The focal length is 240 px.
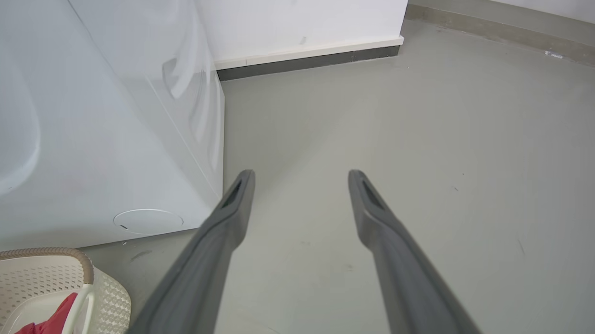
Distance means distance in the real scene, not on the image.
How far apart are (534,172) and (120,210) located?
890 mm

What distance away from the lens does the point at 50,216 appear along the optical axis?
361 millimetres

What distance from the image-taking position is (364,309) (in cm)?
41.3

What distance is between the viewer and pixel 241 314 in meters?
0.418

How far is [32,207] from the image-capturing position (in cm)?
33.5

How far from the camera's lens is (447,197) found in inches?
21.00

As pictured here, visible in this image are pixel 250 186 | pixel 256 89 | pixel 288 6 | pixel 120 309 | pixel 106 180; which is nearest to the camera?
pixel 250 186

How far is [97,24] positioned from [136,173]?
0.627 feet

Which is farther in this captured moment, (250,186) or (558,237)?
(558,237)

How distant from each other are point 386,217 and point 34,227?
1.845 ft

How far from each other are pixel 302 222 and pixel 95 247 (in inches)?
17.37

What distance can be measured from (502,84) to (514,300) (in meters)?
0.707

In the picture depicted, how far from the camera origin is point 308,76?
85.2 cm

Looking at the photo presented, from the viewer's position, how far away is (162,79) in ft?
1.054

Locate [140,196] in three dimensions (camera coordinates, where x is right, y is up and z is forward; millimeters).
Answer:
(-244, -45, 363)

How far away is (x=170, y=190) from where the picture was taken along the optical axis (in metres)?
0.367

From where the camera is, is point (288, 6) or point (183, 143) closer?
point (183, 143)

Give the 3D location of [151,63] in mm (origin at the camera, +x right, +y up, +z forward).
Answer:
(-186, 132, 294)

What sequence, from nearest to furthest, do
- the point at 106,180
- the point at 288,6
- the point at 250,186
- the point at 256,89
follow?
1. the point at 250,186
2. the point at 106,180
3. the point at 288,6
4. the point at 256,89

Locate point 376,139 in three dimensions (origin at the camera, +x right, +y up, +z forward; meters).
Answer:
(0.217, 0.076, 0.650)

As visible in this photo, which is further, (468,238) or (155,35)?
(468,238)

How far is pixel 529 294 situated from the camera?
15.93 inches

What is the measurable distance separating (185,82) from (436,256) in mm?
576
